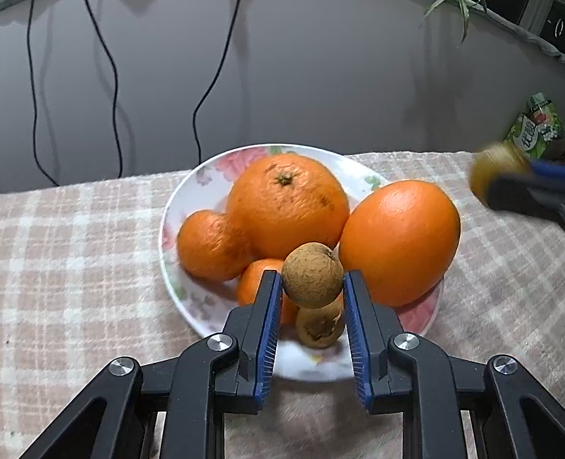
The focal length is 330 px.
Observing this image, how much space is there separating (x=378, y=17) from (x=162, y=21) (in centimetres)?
28.9

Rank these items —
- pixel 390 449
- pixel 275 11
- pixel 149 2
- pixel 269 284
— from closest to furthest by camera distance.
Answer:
pixel 269 284 < pixel 390 449 < pixel 149 2 < pixel 275 11

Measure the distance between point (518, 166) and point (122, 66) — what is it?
404 mm

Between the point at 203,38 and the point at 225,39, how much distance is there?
0.090 feet

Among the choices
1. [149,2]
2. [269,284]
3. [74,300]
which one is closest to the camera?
[269,284]

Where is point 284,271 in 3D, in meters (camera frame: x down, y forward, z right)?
(0.016, 0.124, 0.001)

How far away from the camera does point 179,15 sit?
30.3 centimetres

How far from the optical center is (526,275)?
0.812 ft

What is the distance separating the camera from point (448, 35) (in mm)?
419

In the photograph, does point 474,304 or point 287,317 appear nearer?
point 287,317

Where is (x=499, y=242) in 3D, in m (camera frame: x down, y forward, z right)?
(0.018, 0.273, 0.212)

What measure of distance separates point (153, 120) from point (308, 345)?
36.5 centimetres

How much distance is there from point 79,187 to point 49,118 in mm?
212

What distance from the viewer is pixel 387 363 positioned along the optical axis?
0.249ft

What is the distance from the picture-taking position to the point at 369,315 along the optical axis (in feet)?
0.305

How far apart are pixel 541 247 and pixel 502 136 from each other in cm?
54.9

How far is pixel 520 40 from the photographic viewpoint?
45.2 cm

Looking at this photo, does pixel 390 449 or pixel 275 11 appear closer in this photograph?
pixel 390 449

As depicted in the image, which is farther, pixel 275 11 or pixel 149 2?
pixel 275 11

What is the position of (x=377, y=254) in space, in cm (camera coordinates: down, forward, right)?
(1.3, 15.8, 4.7)

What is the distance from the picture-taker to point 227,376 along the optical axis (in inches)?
3.01

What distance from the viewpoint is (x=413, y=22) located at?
1.271ft

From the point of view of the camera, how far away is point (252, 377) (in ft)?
0.252
